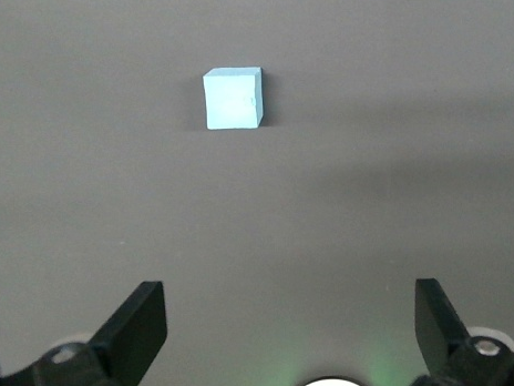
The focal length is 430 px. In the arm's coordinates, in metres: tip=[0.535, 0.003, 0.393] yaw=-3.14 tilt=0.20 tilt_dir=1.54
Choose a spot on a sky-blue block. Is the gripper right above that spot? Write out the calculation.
Sky-blue block: pixel (233, 88)
Going straight down, the gripper lands at: (312, 104)
Offset right in the picture ≈ -0.087 m
Offset up in the picture ≈ 0.032 m
Picture right, in the arm's axes = (cos(yaw), sin(yaw)) = (cos(-3.14), sin(-3.14)) = (-1.000, -0.002)
Picture up, in the arm's axes = (-sin(yaw), cos(yaw)) = (0.002, -1.000)
Move = offset right × picture right + offset up × picture up = -0.087 × (-1.000, -0.002) + 0.032 × (0.002, -1.000) = (0.087, -0.032) m
Goal = tip + move = (0.535, 0.003) + (0.087, -0.032) = (0.622, -0.029) m
Distance to move = √(0.087² + (-0.032)²) = 0.093 m
Lined up (within 0.02 m)? 0.093 ≥ 0.02, so no
